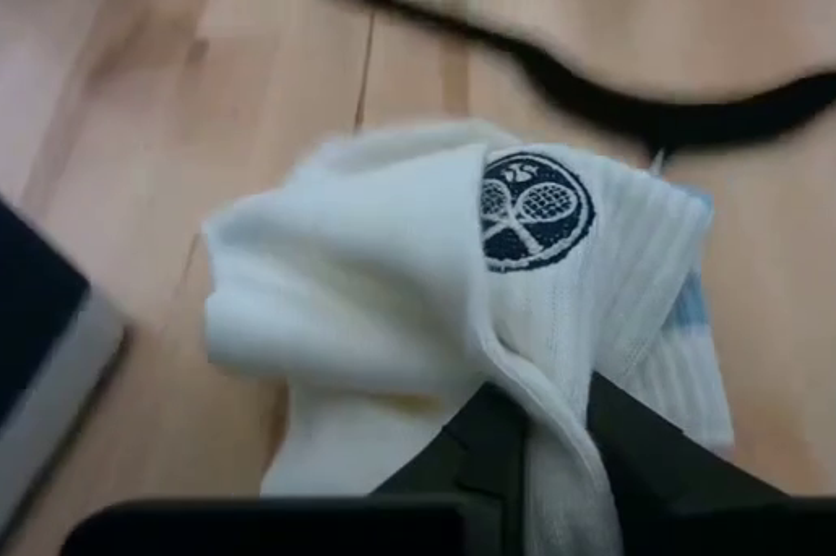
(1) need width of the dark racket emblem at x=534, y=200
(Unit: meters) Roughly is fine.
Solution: 0.02
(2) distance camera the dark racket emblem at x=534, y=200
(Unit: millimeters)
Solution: 107
